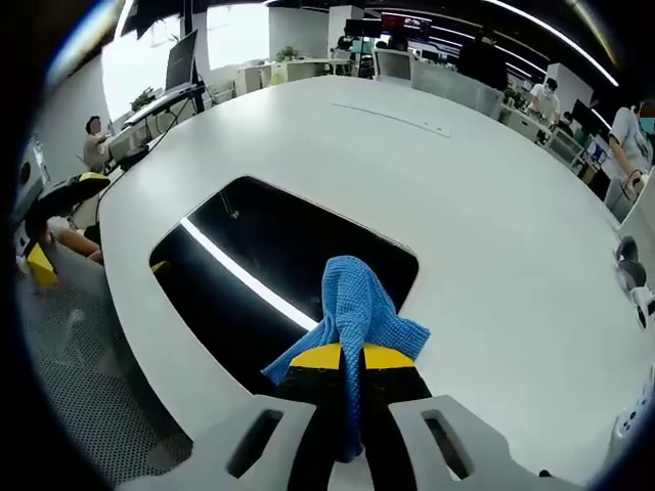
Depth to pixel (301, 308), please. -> Estimated at 14.2 centimeters.
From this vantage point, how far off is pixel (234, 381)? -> The depth is 10.9 centimeters.
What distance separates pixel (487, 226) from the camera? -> I'd estimate 20.9 centimeters.
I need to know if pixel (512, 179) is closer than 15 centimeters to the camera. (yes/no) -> no
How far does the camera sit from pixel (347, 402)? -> Maybe 7.7 centimeters.
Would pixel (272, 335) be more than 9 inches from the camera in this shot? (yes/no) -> no
